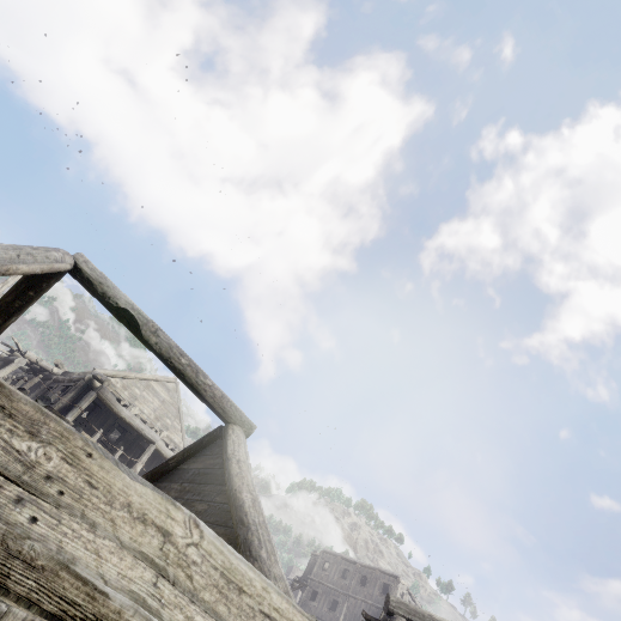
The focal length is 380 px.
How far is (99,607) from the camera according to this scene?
257 centimetres

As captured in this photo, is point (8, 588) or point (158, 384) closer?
point (8, 588)

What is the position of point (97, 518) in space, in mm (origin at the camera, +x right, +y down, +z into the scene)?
(-1436, 1403, 2754)

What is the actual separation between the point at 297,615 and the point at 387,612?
8751 millimetres

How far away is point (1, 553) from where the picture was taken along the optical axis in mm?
2358

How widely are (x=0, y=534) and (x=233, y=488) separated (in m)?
3.65

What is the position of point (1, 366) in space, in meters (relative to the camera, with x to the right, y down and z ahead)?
(-18.96, 3.40, 24.75)

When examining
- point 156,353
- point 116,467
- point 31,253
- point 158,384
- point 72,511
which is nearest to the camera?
point 72,511

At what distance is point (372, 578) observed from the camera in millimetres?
38740

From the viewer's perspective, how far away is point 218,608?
120 inches

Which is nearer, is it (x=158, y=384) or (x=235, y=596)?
(x=235, y=596)

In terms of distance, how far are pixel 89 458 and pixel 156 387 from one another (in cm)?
2435

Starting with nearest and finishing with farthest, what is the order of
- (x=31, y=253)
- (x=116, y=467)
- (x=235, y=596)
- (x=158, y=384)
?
(x=116, y=467) < (x=235, y=596) < (x=31, y=253) < (x=158, y=384)

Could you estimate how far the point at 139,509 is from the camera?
293 centimetres

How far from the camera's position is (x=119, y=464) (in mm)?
2949

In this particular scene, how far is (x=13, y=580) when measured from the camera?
2.37 m

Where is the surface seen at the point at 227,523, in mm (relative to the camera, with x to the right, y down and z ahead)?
(-1110, 2886, 5453)

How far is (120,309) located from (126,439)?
18.5 m

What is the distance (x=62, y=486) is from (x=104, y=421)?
74.7 ft

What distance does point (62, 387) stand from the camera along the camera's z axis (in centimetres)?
2251

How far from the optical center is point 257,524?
4792 millimetres

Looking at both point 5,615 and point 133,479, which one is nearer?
point 5,615

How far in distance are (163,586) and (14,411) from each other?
1.57 metres
